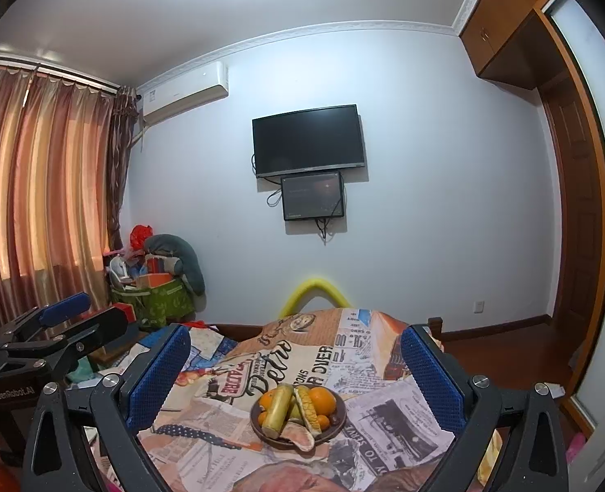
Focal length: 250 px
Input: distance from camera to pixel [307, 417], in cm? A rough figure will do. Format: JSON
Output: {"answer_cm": 37}
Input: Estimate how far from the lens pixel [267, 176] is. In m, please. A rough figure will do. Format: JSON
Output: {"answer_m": 1.65}
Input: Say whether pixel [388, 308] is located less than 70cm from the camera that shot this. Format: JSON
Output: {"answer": false}
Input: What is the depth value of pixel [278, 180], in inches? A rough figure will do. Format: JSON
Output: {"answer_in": 67}
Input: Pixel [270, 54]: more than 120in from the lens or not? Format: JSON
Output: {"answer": false}
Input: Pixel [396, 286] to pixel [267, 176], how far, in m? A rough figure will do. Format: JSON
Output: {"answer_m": 1.16}
